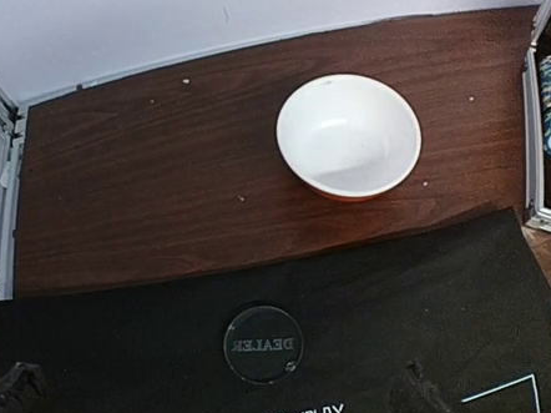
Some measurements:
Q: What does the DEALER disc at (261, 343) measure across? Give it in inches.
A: 2 inches
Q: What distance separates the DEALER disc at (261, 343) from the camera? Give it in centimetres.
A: 30 centimetres
